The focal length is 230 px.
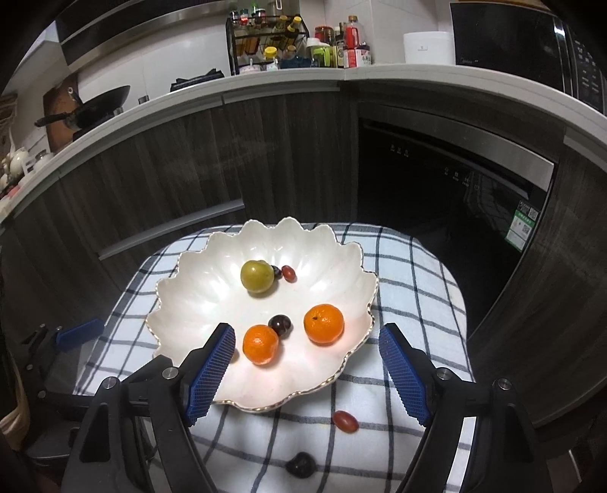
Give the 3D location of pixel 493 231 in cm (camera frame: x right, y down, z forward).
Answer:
(36.0, -5.9, 34.2)

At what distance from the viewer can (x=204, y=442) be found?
17.7 centimetres

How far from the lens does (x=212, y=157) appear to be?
1.939ft

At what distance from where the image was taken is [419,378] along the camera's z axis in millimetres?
73

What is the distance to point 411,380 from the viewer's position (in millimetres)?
76

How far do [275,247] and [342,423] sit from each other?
0.882 ft

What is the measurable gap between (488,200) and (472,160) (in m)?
0.08

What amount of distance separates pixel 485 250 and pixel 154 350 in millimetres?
612

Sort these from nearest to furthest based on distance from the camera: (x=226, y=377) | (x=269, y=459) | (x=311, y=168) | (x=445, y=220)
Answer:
(x=269, y=459), (x=226, y=377), (x=445, y=220), (x=311, y=168)

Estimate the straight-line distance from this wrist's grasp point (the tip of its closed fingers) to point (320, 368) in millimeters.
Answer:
127

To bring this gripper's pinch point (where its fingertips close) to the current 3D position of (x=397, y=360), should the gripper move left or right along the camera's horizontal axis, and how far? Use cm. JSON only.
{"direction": "right", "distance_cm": 3.9}

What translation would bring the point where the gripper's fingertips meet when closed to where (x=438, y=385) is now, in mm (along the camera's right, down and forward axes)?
(47, 9, -62)

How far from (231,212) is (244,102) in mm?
351

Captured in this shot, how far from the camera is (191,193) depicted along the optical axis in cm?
63.0

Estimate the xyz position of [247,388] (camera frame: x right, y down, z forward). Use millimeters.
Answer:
(-64, 137, 219)

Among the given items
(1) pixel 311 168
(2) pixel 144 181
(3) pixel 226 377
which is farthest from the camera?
(1) pixel 311 168

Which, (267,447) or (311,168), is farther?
(311,168)

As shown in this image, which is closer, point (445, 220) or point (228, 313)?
point (228, 313)

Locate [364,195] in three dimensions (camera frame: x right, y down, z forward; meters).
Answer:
(0.198, -0.230, 0.775)

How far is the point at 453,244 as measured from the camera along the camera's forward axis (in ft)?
1.54

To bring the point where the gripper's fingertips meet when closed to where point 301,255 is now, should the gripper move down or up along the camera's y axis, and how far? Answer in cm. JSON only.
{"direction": "up", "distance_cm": 4.5}

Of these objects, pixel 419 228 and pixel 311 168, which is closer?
pixel 419 228

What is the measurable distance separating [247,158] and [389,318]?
1.940ft

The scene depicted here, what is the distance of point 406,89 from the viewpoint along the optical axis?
402 mm

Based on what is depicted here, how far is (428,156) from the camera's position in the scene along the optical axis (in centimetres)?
44.0

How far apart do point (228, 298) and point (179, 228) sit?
0.48 m

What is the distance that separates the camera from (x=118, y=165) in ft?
1.54
